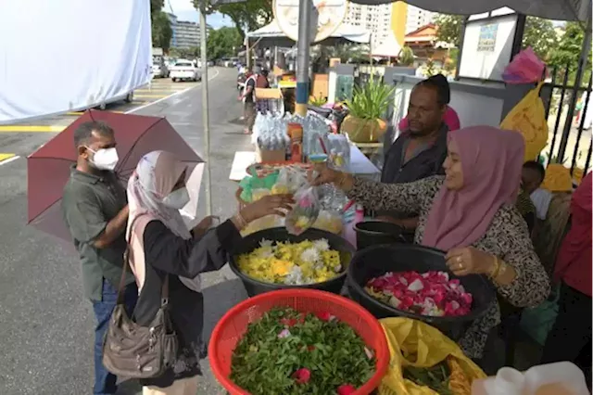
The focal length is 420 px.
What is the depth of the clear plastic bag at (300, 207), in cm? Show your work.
Edge pixels: (313, 186), (294, 234)
Physical size ≈ 25.5 cm
Size in pixels = √((313 − 294)² + (234 − 186)²) = 52 px
Distance = focal length × physical size / size in pixels = 420 × 25.5 / 52 = 206.0 cm
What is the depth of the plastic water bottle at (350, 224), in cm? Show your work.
Edge pixels: (356, 204), (347, 240)
Physical size ≈ 24.9 cm
Size in pixels = √((356 − 347)² + (240 − 204)²) = 37 px
Distance = focal length × physical size / size in pixels = 420 × 24.9 / 37 = 282.6 cm
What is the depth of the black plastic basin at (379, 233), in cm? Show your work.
Edge pixels: (355, 236), (403, 229)
Physical size ≈ 26.2 cm
Size in pixels = √((403 − 355)² + (236 − 229)²) = 49 px
Distance = focal length × physical size / size in pixels = 420 × 26.2 / 49 = 224.6 cm
